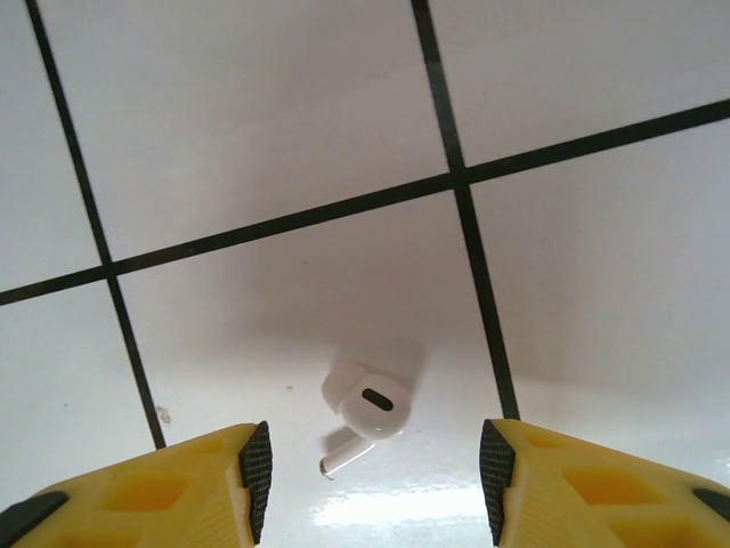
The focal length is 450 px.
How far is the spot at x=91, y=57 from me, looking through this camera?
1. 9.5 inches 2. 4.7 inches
2. 4.7 inches
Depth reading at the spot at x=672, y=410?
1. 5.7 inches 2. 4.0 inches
2. 4.0 inches
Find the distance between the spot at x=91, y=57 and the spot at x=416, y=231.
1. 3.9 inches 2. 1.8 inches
1. 3.9 inches
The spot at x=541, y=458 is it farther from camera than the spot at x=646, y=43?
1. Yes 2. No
2. No
